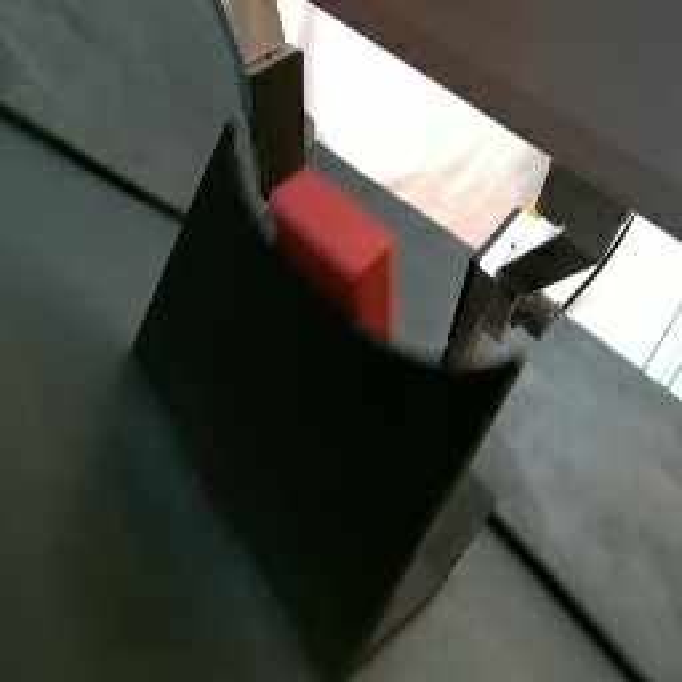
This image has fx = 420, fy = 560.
[request] Is the point at x=536, y=384 nearer to the point the photo was taken from than the point at x=161, y=483?
A. Yes
B. No
[reply] B.
[request] Estimate how far from the lens the point at x=179, y=640 is.
A. 8.6 centimetres
B. 5.0 centimetres
[reply] A.
[request] When you look at this picture and think about how far things are from the camera, which would you say is nearer, the point at x=576, y=622 or the point at x=539, y=491?
A. the point at x=539, y=491
B. the point at x=576, y=622
[reply] B.
[request] What is the depth value of the point at x=86, y=195?
A. 58.0 centimetres
B. 27.1 centimetres
C. 124.5 centimetres
D. 266.9 centimetres
[reply] B.
[request] Say the depth of the point at x=624, y=504.
A. 29.9 centimetres
B. 9.7 centimetres
C. 17.0 centimetres
[reply] A.
[request] Please give distance of the point at x=539, y=491 from the point at x=576, y=622.
A. 6.6 centimetres
B. 12.1 centimetres
[reply] A.
[request] The point at x=179, y=640 and the point at x=161, y=483: distance?
A. 8.1 centimetres
B. 3.9 centimetres
C. 1.9 centimetres
[reply] B.
[request] Measure how far the point at x=86, y=195 and the point at x=624, y=504 are from each other.
A. 24.4 centimetres
B. 40.6 centimetres
C. 14.7 centimetres
D. 67.7 centimetres
[reply] B.
